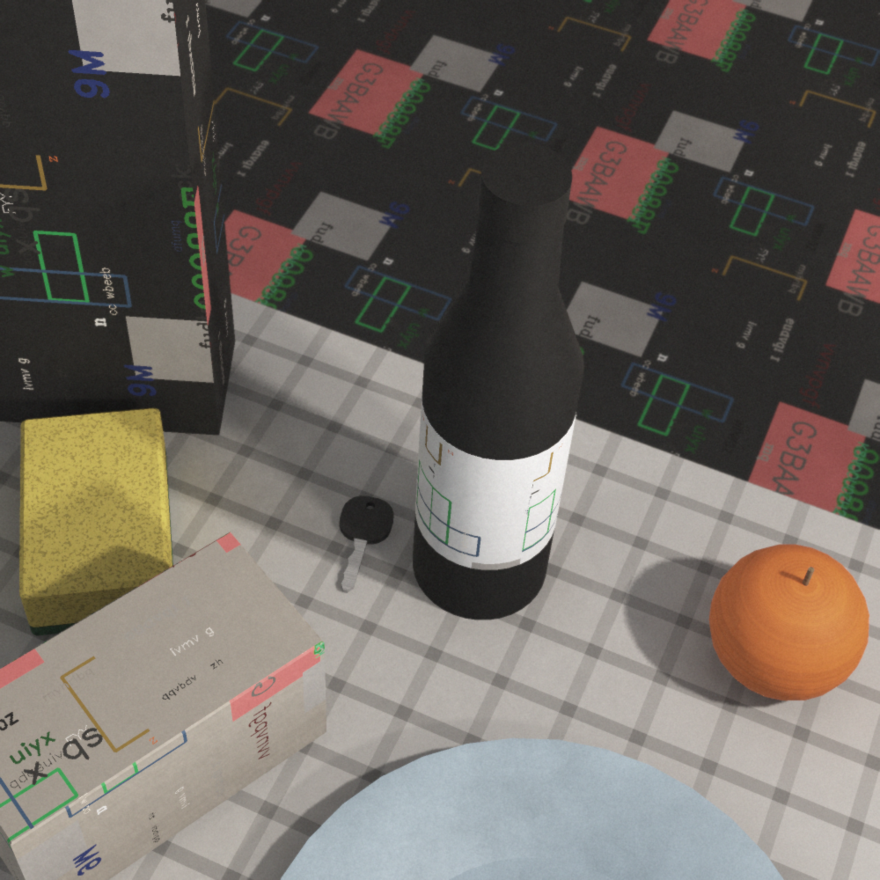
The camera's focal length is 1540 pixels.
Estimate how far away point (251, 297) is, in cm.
159.7
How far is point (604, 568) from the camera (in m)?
0.687
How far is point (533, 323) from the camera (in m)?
0.539
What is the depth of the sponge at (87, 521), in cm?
63.7
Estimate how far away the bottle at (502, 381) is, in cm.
56.5
